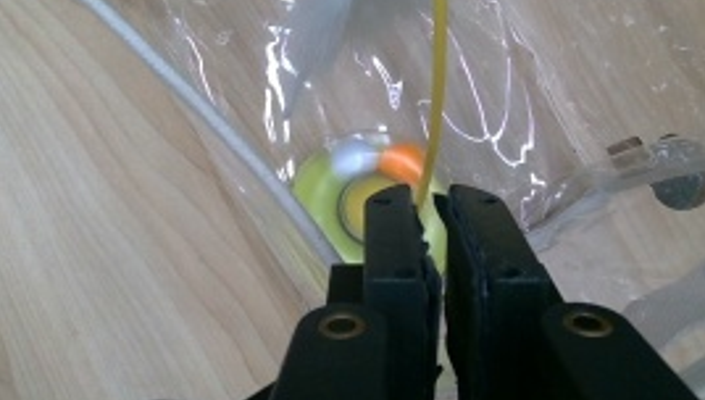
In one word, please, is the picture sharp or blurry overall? Blurry
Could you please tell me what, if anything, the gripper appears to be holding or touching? The gripper's jaws appear to be around a thin yellow strand.
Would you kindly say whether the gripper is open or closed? Nearly closed
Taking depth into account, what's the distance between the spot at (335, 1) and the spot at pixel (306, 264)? 15.4 cm
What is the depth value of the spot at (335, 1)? 33.6 cm
